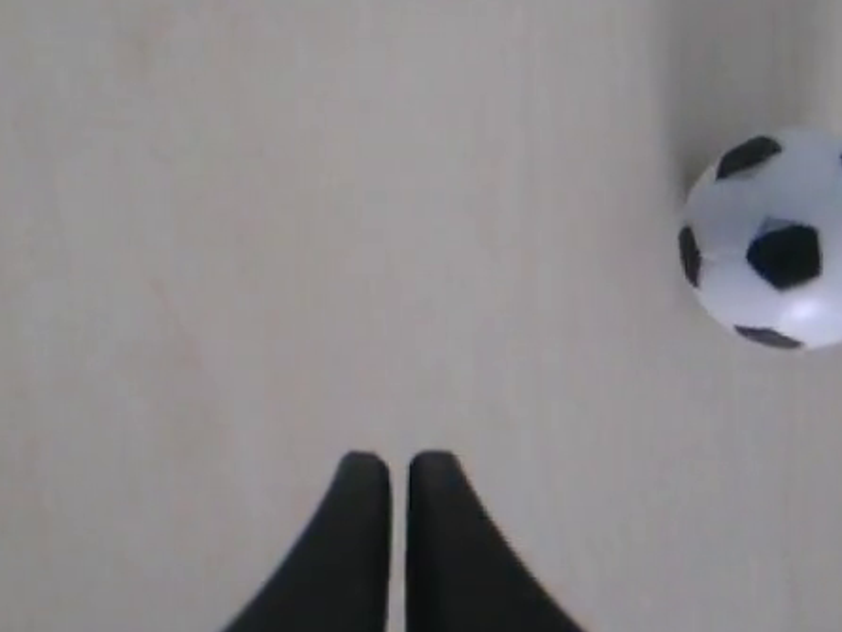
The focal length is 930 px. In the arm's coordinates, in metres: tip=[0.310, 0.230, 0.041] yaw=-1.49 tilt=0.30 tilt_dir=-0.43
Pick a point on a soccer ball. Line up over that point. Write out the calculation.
Soccer ball: pixel (797, 240)
Spot straight below the gripper: (365, 422)
Offset right in the picture ≈ 0.060 m
Offset up in the picture ≈ 0.036 m
Picture right, in the arm's axes = (cos(yaw), sin(yaw)) = (cos(-1.49), sin(-1.49)) = (0.081, -0.997)
Picture up, in the arm's axes = (-sin(yaw), cos(yaw)) = (0.997, 0.081)
Move = offset right × picture right + offset up × picture up = 0.060 × (0.081, -0.997) + 0.036 × (0.997, 0.081) = (0.041, -0.057) m
Target = tip + move = (0.310, 0.230) + (0.041, -0.057) = (0.351, 0.173) m
Distance to move = √(0.041² + (-0.057)²) = 0.070 m
Lined up to begin with (within 0.02 m)? 0.070 ≥ 0.02, so no
